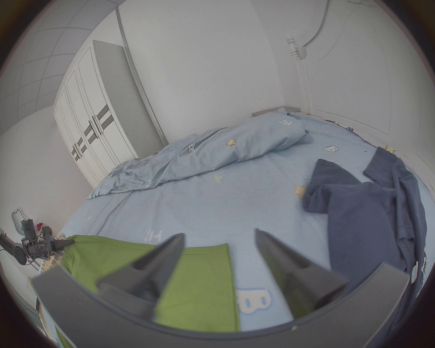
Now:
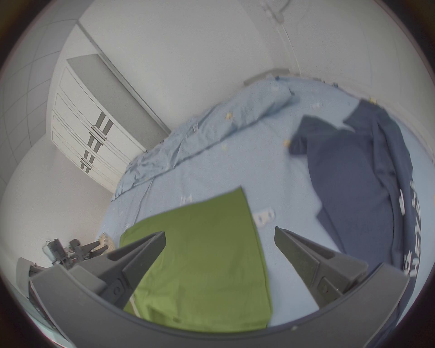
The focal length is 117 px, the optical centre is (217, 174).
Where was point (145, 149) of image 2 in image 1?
[137, 156]
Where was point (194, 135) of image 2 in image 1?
[187, 156]
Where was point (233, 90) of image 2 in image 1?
[240, 119]
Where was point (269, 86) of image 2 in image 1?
[282, 119]
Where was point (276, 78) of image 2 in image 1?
[288, 114]
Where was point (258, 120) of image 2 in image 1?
[264, 154]
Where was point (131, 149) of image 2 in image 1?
[124, 151]
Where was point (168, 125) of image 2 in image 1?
[167, 137]
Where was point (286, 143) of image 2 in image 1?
[298, 191]
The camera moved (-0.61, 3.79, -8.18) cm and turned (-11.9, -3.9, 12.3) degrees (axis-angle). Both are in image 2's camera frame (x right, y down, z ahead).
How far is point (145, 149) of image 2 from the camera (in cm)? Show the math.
In image 1: (137, 156)
Lens distortion: too large to triangulate
Depth ≈ 114.4 cm
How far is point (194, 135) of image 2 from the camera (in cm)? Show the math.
In image 1: (187, 156)
Lens distortion: small
With the camera's turn undone = (187, 156) rotated by (11.9, 3.9, -12.3) degrees = (188, 137)
Parallax in x = 188 − 194 = -6 px, too small to triangulate
Depth ≈ 51.7 cm
